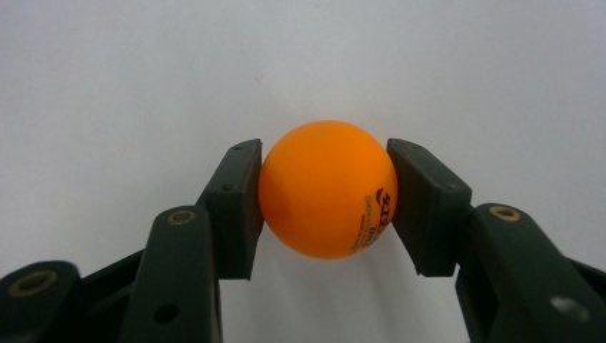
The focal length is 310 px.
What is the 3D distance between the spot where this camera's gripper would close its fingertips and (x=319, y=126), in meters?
0.027

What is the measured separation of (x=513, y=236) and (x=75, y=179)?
16.8 cm

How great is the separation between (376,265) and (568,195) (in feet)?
0.273

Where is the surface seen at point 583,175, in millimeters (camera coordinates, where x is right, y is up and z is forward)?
(115, -2, 126)

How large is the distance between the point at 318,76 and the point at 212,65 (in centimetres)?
4.9

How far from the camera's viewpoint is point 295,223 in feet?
0.288

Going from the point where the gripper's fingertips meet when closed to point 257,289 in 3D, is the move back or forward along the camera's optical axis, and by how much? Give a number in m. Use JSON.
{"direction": "forward", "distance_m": 0.019}

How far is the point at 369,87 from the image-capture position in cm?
13.6

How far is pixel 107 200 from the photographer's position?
0.140 meters

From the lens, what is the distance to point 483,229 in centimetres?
6.7

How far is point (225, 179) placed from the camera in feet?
0.268

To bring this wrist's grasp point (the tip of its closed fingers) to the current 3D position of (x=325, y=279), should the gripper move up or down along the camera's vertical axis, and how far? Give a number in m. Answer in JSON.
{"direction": "down", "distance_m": 0.039}

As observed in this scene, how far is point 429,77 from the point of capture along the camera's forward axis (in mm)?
135

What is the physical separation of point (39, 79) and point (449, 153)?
192mm

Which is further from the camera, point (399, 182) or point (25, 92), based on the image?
point (25, 92)

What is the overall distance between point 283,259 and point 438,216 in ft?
0.243

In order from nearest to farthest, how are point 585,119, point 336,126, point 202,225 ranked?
point 202,225 → point 336,126 → point 585,119

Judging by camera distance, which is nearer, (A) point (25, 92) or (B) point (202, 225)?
(B) point (202, 225)

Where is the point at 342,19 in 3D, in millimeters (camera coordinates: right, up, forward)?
(18, 69, 140)

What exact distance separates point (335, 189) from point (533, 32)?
122mm

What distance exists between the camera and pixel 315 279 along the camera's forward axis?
0.130 m

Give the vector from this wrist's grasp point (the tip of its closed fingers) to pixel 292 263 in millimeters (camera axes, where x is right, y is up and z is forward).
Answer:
(-13, -33, 19)

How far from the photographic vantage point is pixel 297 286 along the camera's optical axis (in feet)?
0.427

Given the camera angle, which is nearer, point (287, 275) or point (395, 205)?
point (395, 205)

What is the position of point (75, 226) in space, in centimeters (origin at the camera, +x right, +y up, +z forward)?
(-10.3, -2.5, 13.9)

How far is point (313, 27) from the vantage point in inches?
5.53

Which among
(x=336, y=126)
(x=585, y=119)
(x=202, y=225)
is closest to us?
(x=202, y=225)
